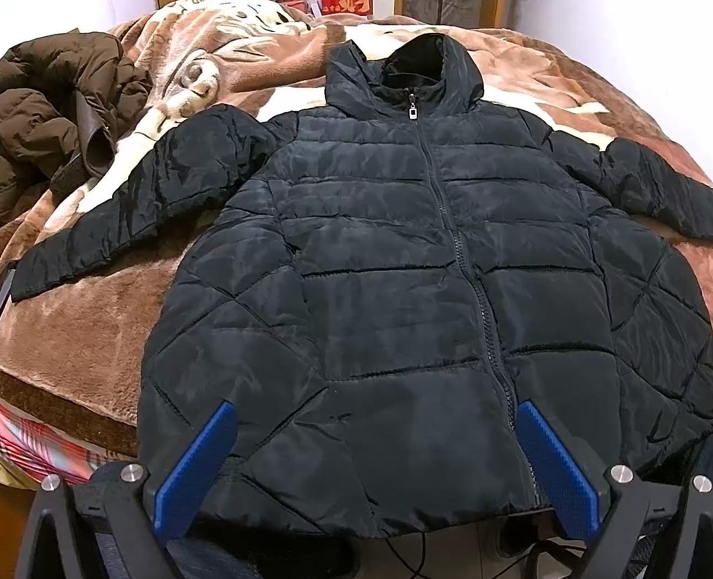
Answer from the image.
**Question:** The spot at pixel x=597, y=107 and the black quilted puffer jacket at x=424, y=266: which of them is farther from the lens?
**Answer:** That's the spot at pixel x=597, y=107.

